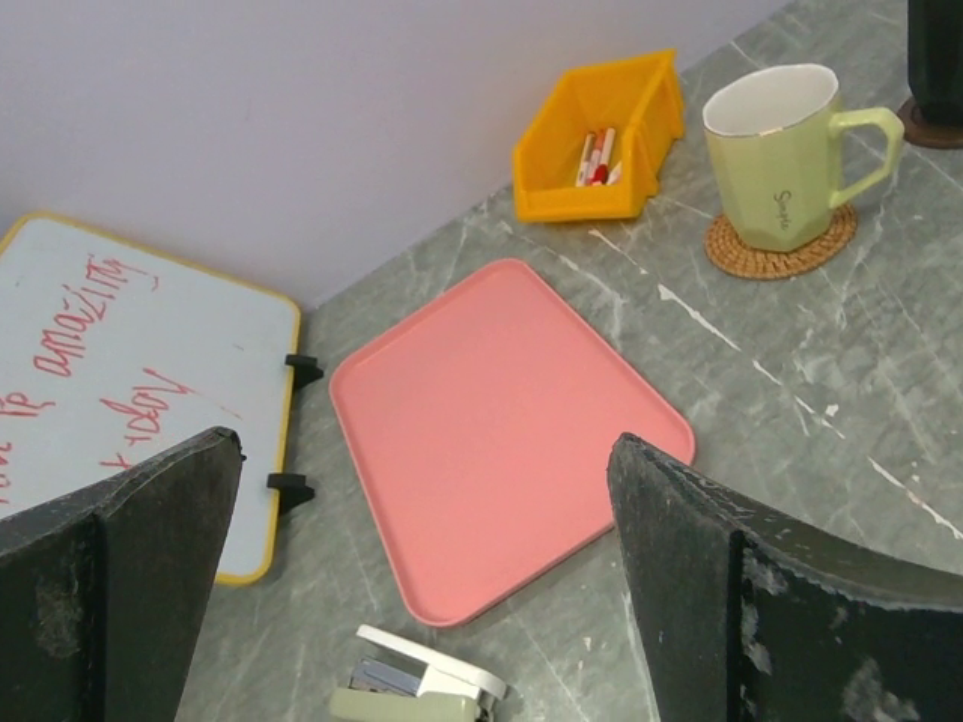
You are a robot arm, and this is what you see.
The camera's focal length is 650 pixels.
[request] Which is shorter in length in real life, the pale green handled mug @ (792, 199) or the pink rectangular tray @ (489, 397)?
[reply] pale green handled mug
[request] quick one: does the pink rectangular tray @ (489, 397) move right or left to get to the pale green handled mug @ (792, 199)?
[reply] right
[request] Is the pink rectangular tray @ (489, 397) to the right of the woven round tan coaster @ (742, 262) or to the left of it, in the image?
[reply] left
